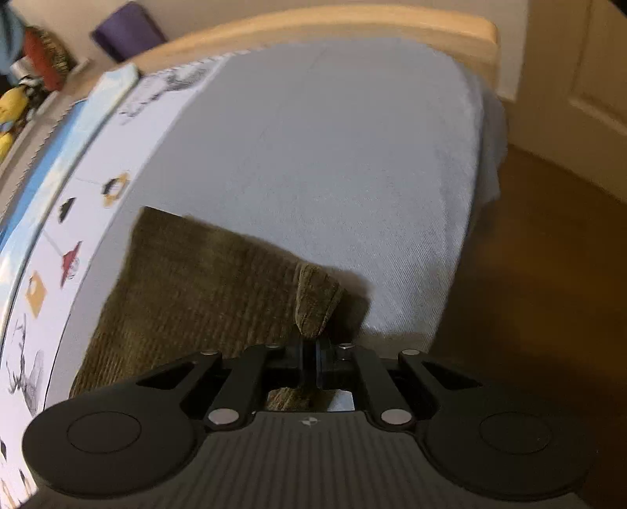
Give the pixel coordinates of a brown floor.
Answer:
(528,294)

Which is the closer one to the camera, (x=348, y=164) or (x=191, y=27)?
(x=348, y=164)

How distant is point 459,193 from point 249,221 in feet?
0.54

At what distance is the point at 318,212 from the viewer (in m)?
0.22

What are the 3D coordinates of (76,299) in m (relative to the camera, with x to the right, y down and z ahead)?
(-0.304, 0.048, 0.293)

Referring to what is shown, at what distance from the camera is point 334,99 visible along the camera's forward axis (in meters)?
0.26

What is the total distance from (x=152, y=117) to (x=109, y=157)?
106 mm

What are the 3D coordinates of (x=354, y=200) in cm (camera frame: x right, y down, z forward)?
(3.3, -4.5, 21.1)

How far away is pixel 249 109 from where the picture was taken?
11.81 inches

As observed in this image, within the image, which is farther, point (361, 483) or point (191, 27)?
point (191, 27)

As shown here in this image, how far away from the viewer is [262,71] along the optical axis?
1.080ft

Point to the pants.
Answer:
(188, 289)

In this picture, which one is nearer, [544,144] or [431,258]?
[431,258]

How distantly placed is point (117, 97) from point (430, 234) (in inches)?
29.33

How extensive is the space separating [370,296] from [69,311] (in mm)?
378

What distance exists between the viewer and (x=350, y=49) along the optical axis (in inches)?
11.40

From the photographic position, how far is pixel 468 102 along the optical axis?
0.21 m

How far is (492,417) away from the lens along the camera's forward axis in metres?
0.05

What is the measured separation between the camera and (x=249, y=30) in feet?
1.12

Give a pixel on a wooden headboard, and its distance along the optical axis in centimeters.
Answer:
[352,23], 27.4 centimeters
